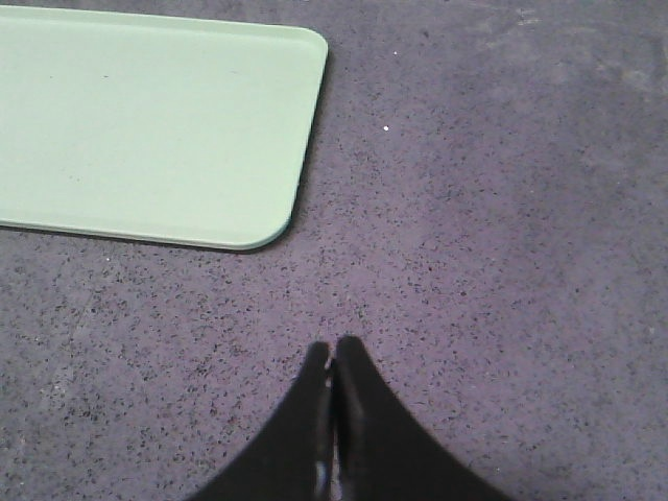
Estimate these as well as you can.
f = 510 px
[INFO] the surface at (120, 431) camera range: 28 centimeters.
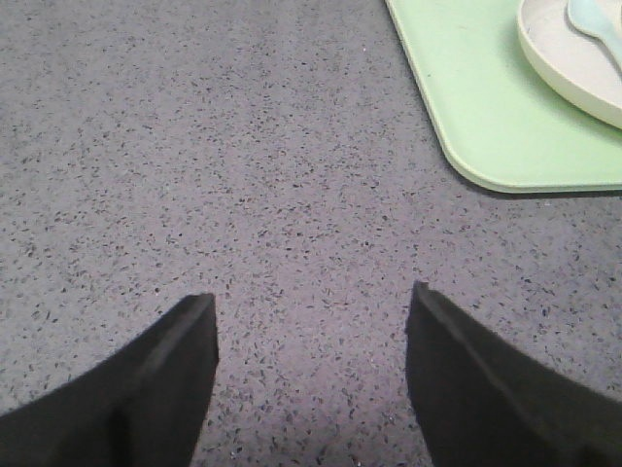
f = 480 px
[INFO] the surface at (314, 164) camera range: 28 centimeters.
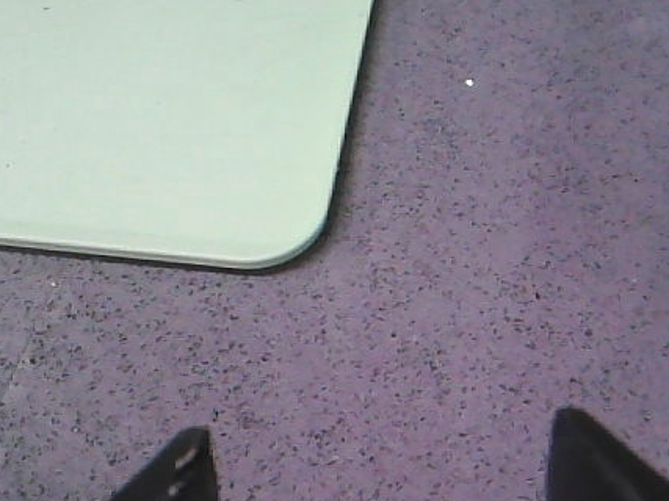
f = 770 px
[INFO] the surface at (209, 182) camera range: 38 centimeters.
